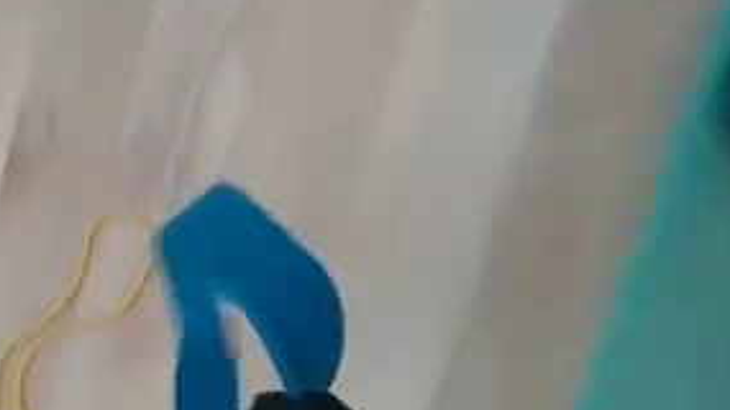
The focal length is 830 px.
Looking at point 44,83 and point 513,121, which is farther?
point 44,83

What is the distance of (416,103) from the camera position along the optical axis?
28.7cm

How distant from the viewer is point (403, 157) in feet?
0.942

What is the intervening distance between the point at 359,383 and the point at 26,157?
0.511ft

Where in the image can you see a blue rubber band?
(244, 306)

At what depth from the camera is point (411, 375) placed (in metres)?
0.286

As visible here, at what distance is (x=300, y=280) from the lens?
13.7cm

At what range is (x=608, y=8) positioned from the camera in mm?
277

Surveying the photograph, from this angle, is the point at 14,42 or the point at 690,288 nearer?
the point at 690,288

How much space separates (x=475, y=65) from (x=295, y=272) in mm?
162

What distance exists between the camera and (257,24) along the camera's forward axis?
296mm

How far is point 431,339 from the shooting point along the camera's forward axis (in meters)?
0.285

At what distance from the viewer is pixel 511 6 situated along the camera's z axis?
0.282 meters

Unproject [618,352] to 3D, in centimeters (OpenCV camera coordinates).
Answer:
(7.8, 4.7, 27.5)

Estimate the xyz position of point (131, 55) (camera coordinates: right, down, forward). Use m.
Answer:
(-0.087, -0.056, 0.305)

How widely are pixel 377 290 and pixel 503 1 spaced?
102mm

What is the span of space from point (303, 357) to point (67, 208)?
8.38 inches
